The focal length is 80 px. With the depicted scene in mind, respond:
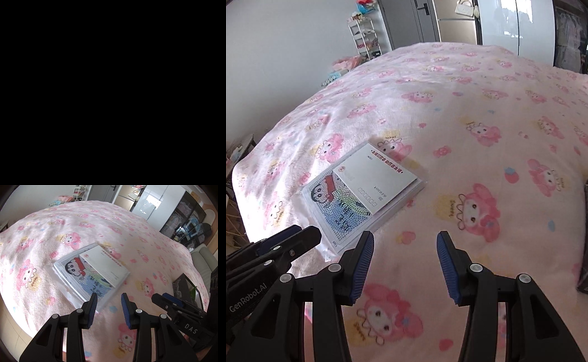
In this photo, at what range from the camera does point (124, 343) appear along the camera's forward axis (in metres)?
0.143

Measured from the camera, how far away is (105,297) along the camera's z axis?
19.6 cm

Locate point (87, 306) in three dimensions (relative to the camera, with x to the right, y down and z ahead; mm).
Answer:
(-24, 36, 85)

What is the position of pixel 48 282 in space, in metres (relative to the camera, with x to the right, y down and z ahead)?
(-0.141, 0.021, 0.157)

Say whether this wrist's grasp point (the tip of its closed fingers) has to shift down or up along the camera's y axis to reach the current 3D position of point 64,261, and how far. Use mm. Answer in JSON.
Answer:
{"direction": "up", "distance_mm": 68}

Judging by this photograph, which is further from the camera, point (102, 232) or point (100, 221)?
point (100, 221)

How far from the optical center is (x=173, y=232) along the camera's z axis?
4.491 ft

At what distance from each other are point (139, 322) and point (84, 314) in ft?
0.172

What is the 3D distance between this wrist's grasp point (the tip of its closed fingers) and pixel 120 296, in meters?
0.099

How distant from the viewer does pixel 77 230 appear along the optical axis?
0.304 meters

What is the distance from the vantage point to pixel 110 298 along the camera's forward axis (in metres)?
0.204

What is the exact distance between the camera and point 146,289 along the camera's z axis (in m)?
0.272

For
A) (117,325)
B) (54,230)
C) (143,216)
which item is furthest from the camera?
(143,216)

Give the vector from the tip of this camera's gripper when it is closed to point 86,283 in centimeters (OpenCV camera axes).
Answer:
(-5.3, -1.2, 6.5)

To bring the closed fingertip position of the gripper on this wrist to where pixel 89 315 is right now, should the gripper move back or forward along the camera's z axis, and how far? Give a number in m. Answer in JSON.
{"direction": "back", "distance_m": 0.057}

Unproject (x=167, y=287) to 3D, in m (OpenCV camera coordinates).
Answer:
(0.299, 0.068, 0.341)

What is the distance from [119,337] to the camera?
151 mm

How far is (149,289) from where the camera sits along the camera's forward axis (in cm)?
28.0

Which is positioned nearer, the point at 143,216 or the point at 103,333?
the point at 103,333

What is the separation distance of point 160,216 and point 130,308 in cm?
210.4

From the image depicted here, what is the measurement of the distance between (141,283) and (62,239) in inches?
12.77

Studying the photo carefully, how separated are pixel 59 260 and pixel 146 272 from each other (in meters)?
0.324

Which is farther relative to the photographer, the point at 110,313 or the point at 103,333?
the point at 110,313

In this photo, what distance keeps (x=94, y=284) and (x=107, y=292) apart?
37mm

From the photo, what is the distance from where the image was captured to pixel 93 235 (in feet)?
1.069

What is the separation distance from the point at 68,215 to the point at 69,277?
1.522ft

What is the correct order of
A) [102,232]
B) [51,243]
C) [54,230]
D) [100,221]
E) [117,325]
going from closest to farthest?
[117,325], [51,243], [54,230], [102,232], [100,221]
